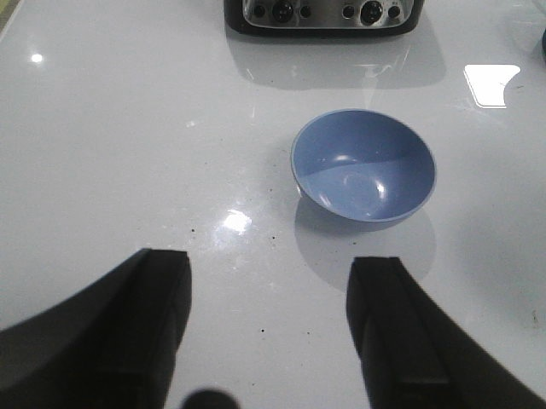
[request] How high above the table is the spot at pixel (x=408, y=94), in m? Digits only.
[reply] 0.000
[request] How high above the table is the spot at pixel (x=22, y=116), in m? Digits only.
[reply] 0.000
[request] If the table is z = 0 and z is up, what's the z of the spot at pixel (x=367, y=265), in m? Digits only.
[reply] 0.259
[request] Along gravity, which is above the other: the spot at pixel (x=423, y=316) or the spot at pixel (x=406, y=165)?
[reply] spot at pixel (x=423, y=316)
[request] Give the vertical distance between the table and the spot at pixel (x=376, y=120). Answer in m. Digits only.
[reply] 0.049
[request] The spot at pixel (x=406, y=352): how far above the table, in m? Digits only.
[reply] 0.275
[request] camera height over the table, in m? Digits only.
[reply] 0.356
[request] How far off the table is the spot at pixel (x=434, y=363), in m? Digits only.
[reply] 0.277
